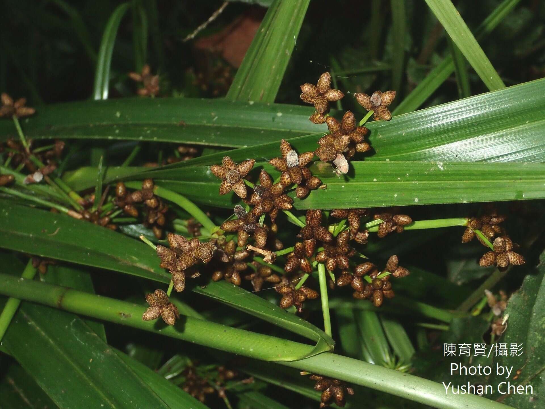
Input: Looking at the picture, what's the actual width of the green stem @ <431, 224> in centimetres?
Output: 0.2
